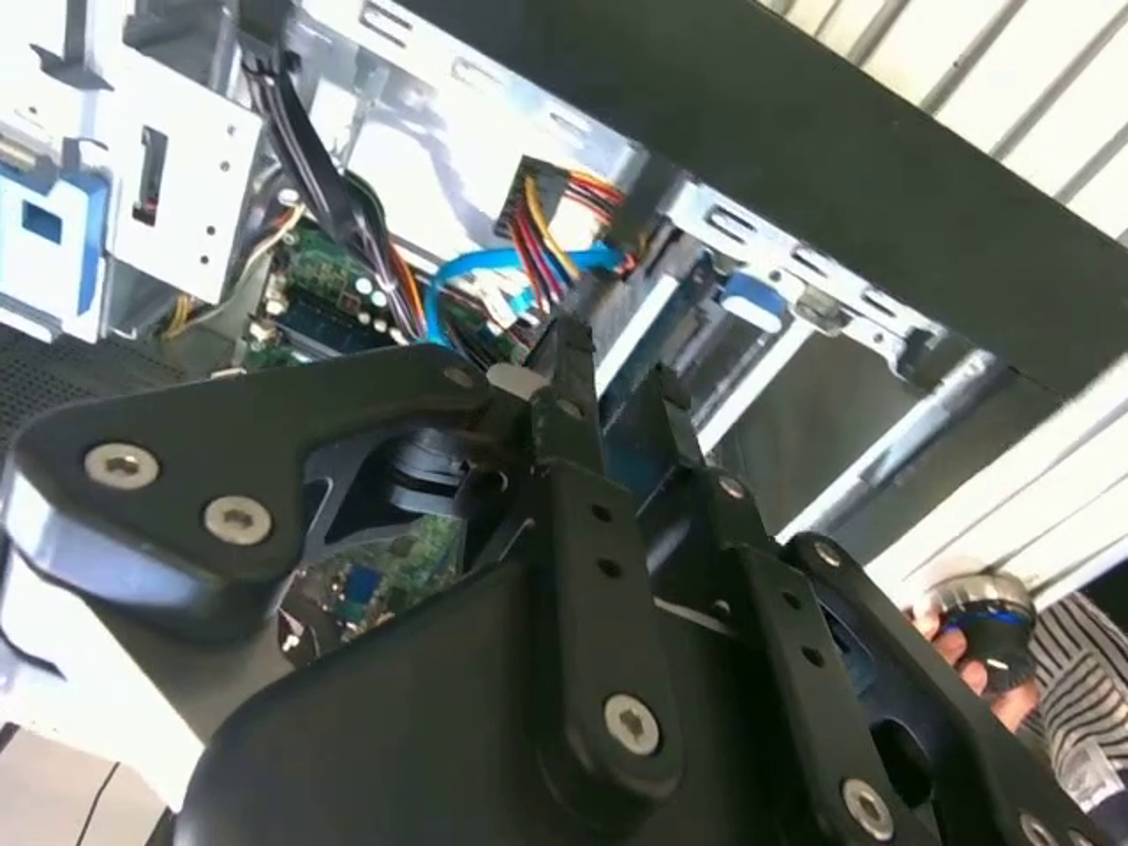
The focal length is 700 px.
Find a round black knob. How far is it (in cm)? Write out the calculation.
Position in the image: (989, 608)
Endpoints: (969, 577), (1018, 684)
Size in the image = √((1018 − 969)² + (684 − 577)²) = 118 px
True size ≈ 7.0 cm
Distance = focal length × true size ÷ size in the image = 700 × 7.0 ÷ 118 = 41.5 cm
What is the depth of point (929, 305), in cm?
17.2
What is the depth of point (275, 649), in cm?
7.2
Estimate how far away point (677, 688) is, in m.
0.082
